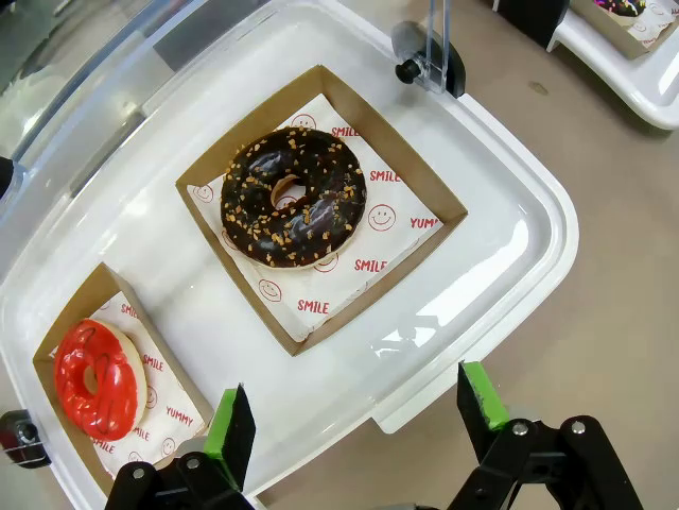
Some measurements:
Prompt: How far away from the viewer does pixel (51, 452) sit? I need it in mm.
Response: roughly 246 millimeters

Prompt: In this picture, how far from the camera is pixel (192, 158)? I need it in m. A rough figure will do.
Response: roughly 0.27 meters

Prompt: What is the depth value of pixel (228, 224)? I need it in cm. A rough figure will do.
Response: roughly 23 centimeters

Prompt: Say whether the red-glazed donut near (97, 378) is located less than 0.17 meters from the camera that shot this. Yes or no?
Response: no

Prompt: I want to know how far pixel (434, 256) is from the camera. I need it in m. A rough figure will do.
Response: roughly 0.23 meters

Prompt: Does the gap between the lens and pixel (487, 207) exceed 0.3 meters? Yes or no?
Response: no

